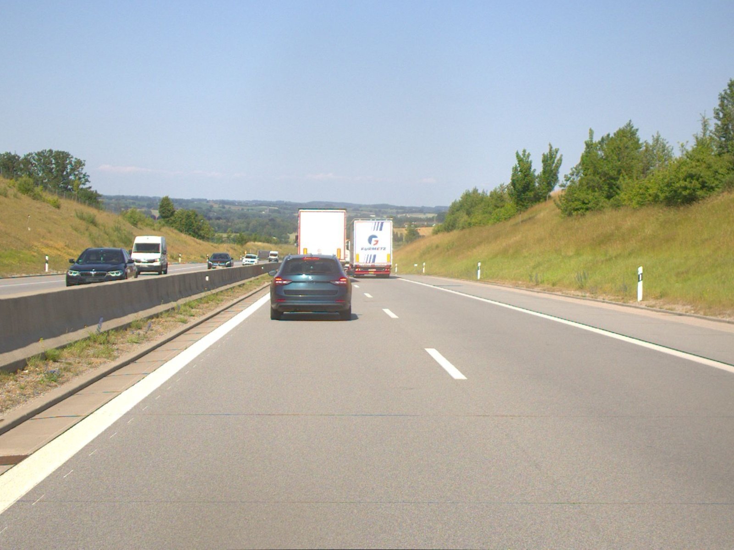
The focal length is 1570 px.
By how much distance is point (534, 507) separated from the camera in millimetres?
9547

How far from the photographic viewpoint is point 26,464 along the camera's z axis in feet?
37.2

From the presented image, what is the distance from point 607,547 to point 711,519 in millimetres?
1166

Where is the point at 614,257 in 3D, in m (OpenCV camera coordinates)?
(11.61, -0.81, 73.93)

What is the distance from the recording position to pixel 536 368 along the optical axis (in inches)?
801

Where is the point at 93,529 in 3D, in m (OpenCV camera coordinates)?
(-1.50, 1.39, 8.63)

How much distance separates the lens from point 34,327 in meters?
19.3

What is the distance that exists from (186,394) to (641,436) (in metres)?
5.37

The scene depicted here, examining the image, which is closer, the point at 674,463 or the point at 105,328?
the point at 674,463

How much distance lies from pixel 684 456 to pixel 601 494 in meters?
2.12

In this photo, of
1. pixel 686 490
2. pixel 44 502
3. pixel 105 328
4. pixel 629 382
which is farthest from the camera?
pixel 105 328

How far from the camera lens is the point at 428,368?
2014cm

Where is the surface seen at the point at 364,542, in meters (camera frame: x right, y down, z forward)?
(-0.01, 1.39, 8.25)

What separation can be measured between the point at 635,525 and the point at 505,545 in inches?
39.5

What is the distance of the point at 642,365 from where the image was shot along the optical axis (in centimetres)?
2137

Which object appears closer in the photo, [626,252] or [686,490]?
[686,490]

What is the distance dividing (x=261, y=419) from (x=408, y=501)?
4788 millimetres

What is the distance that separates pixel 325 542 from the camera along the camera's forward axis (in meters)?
8.20

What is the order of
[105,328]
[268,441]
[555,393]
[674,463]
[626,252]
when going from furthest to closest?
1. [626,252]
2. [105,328]
3. [555,393]
4. [268,441]
5. [674,463]

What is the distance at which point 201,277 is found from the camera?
4290 cm

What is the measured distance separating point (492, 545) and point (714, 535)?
124cm

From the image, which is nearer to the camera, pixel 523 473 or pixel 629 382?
pixel 523 473

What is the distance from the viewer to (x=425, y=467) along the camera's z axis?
11.2 m
